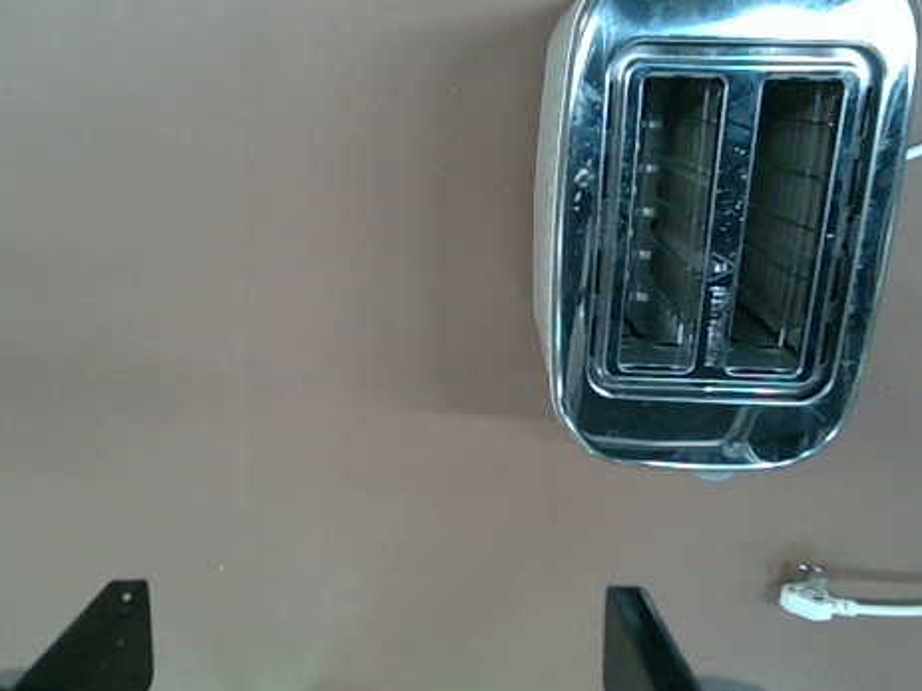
up/down move to align with the toaster (tool frame) - up: 9.2 centimetres
sideways offset of the toaster from fingertips - right: 14.4 centimetres
